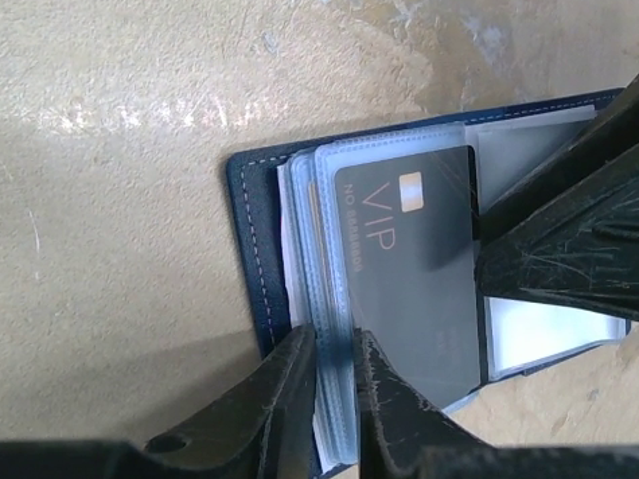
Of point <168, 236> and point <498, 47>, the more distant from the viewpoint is point <498, 47>.
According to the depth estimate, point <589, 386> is 248 mm from the camera.
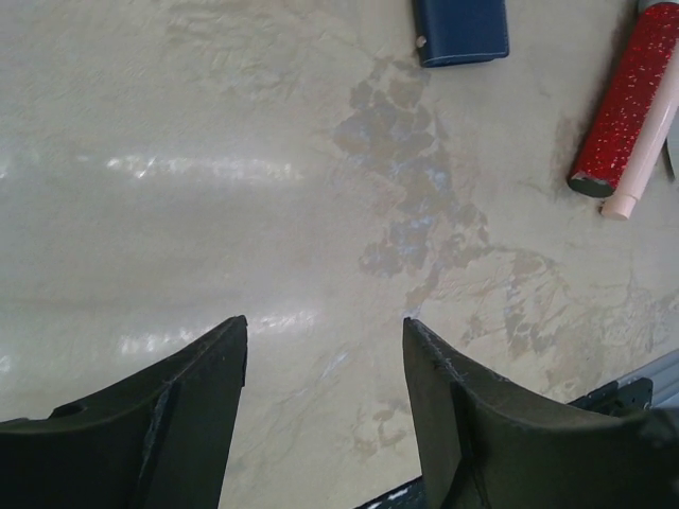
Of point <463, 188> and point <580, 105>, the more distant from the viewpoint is point <580, 105>.
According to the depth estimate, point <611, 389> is 486 mm from the camera.
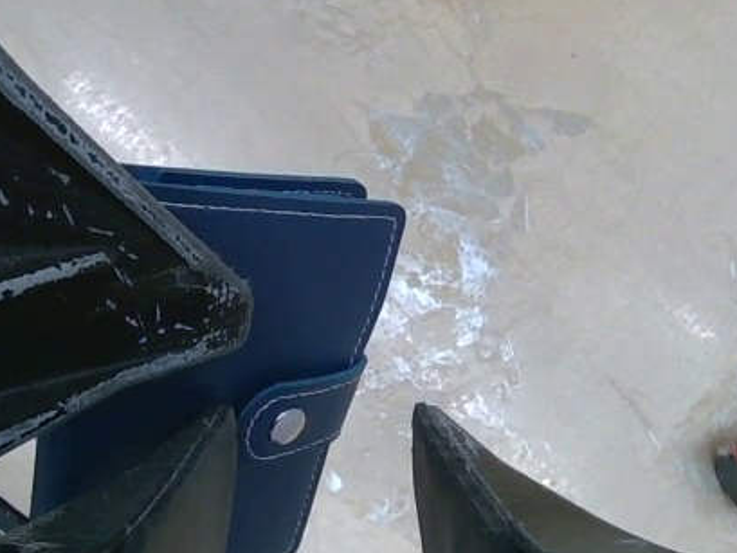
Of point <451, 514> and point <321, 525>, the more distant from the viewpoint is point <321, 525>.
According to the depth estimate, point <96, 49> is 361 mm from the camera.
